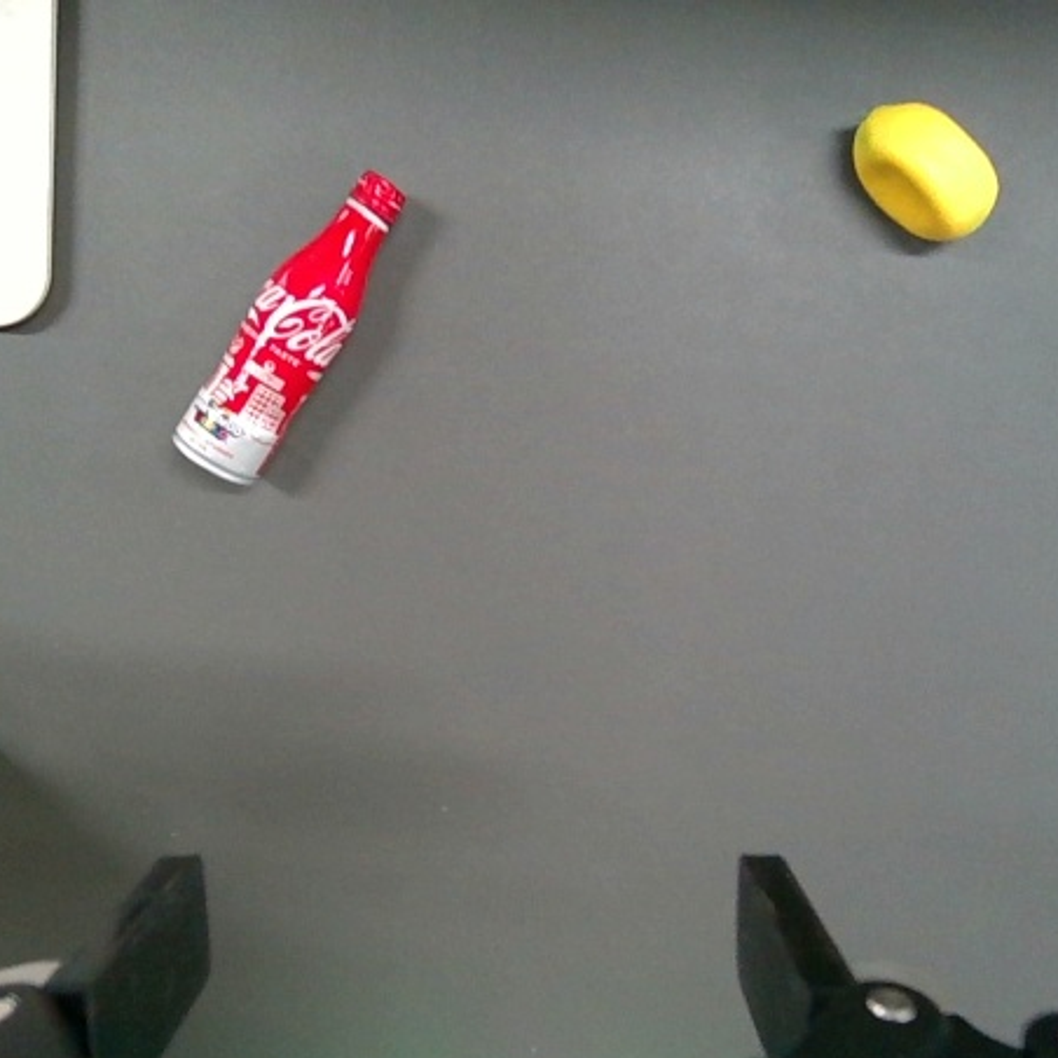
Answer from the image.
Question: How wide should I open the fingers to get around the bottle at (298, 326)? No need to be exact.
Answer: Around 5 cm.

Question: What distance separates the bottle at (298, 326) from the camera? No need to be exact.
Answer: Around 50 cm.

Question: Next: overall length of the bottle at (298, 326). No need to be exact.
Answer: Around 19 cm.

